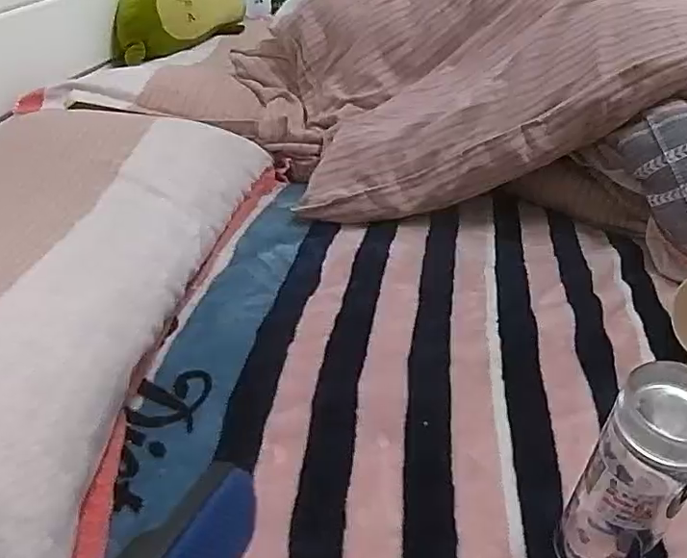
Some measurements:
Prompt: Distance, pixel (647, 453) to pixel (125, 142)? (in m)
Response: About 0.622 m apart.

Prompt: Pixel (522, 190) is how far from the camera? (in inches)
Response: The depth is 28.7 in.

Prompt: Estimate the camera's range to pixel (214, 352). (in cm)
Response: 47.5 cm from the camera.

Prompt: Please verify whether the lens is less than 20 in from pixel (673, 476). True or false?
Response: True.

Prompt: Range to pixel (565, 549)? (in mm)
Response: Looks like 301 mm.

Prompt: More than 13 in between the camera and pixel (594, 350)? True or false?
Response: True.

